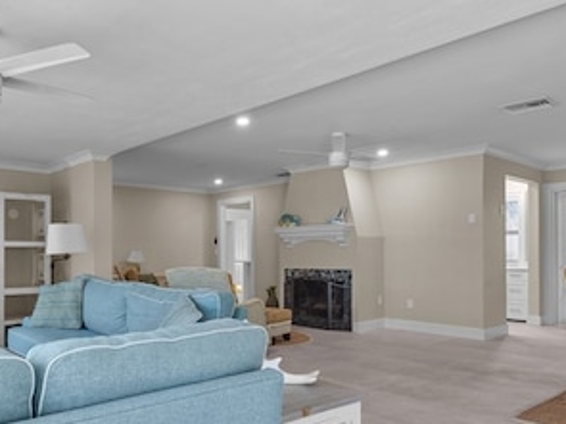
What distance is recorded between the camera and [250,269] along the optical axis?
9.46 m

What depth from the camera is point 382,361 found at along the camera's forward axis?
17.4 feet

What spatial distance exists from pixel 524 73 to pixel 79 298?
3825 millimetres

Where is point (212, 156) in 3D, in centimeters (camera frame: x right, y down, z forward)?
(-98, -71, 681)

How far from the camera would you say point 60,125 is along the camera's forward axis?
170 inches

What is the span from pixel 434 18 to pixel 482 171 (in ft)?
14.5

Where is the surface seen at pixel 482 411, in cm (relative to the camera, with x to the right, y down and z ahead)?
(127, 134, 371)

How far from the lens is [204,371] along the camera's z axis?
139 cm

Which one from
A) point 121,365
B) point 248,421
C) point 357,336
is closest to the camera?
point 121,365

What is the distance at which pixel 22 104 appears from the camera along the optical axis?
3718 millimetres

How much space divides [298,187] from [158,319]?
468cm

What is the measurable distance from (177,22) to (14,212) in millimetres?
4158

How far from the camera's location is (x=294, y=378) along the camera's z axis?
238 centimetres

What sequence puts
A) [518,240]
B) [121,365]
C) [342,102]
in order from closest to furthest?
[121,365] < [342,102] < [518,240]

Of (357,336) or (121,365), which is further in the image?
(357,336)

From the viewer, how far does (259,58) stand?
124 inches

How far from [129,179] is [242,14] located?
20.3 feet

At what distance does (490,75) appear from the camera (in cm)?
415

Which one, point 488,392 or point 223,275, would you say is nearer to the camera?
point 488,392

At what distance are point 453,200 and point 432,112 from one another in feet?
7.57

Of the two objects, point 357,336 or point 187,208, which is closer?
point 357,336

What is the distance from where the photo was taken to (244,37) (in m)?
2.84

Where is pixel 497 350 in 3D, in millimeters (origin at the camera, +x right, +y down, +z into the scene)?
(2220, 1526, 6132)
